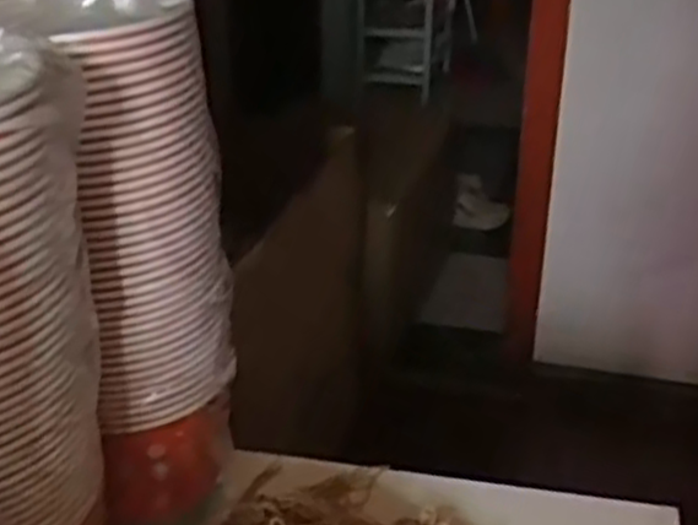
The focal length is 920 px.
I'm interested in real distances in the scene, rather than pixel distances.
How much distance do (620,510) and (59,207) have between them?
1.747 feet

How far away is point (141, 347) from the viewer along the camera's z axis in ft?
2.172

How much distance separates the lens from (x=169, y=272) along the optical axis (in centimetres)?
64.9

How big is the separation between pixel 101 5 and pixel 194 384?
285 millimetres

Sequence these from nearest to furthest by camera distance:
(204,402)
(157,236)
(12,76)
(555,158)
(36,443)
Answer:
(12,76) < (36,443) < (157,236) < (204,402) < (555,158)

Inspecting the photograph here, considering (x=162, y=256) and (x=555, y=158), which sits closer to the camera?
(x=162, y=256)

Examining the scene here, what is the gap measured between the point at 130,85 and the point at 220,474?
35.3 cm

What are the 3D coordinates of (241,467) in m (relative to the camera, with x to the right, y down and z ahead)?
(-0.098, 0.186, 0.835)

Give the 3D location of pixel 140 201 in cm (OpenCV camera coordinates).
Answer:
(-14.0, -4.1, 61.4)

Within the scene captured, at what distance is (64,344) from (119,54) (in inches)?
7.08

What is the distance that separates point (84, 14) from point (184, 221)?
0.159m

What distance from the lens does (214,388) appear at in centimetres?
71.3

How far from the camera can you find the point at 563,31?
1.297 meters

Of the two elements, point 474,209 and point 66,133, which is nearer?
point 66,133

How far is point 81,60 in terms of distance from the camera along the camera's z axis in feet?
1.830

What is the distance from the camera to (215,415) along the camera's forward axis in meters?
0.728

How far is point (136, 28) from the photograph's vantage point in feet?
1.842

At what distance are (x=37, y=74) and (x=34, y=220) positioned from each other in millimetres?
77

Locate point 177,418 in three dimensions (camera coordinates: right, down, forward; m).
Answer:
(-0.131, 0.119, 0.702)

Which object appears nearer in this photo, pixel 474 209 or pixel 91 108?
pixel 91 108

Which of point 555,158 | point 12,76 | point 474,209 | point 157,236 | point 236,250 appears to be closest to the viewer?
point 12,76

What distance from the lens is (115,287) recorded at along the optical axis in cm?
63.4

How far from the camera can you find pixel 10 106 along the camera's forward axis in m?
0.454
